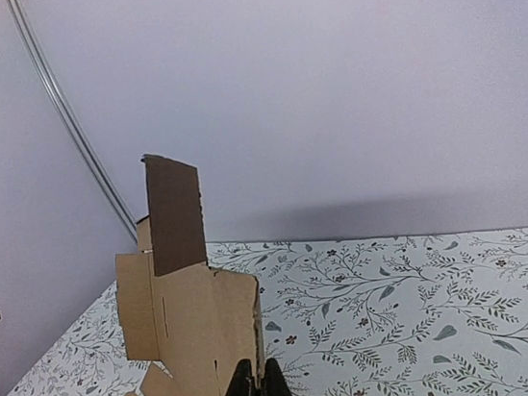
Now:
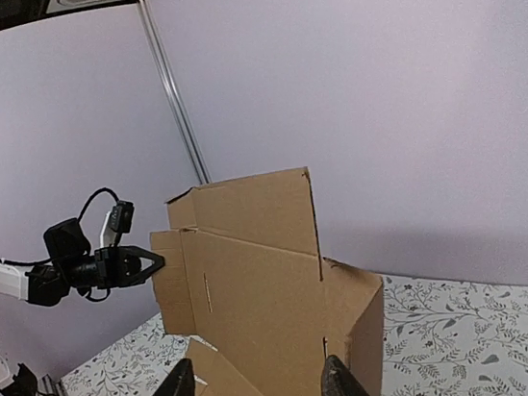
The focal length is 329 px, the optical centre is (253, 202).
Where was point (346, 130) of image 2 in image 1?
[223, 79]
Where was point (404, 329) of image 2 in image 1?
[331, 306]
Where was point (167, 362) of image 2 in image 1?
[80, 382]
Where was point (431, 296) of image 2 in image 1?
[360, 260]
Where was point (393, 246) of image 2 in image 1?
[306, 207]
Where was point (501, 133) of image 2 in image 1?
[412, 46]
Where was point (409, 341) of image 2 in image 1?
[338, 322]
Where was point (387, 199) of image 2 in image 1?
[285, 153]
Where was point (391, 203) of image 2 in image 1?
[292, 156]
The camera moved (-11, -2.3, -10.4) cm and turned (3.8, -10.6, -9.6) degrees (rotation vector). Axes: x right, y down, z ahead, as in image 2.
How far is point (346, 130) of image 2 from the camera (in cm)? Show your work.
Same point in image 1: (223, 79)
Lens distortion: too large to triangulate
Depth by eye ≈ 64.8 cm
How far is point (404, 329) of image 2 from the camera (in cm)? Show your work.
Same point in image 1: (331, 306)
Lens distortion: too large to triangulate
Depth by eye ≈ 53.5 cm
